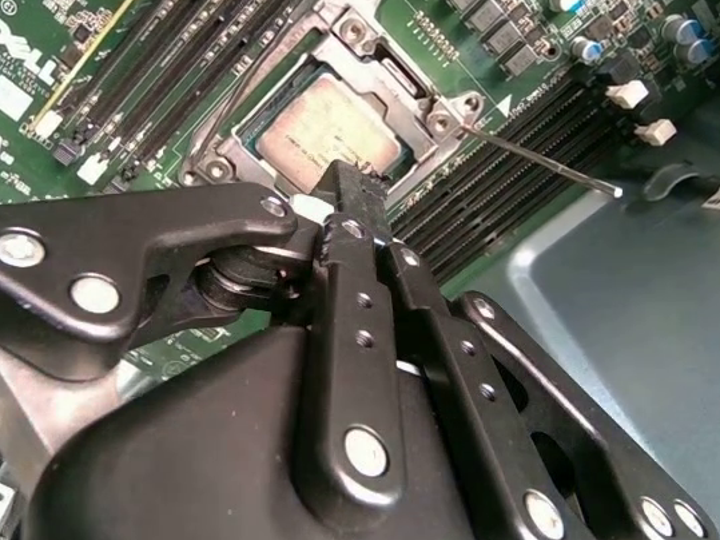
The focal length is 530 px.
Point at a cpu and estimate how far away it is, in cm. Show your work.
Pixel: (326, 132)
Endpoints: (293, 182), (369, 106)
Span in the image = sqrt((369 - 293)**2 + (182 - 106)**2) = 107 px
Actual span ~ 4.0 cm
Distance from the camera = focal length * actual span / span in the image = 530 * 4.0 / 107 = 19.8 cm
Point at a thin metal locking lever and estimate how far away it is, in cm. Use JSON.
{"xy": [548, 162], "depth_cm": 15.3}
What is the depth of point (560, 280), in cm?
20.5
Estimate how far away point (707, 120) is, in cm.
19.4
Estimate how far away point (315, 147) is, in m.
0.19
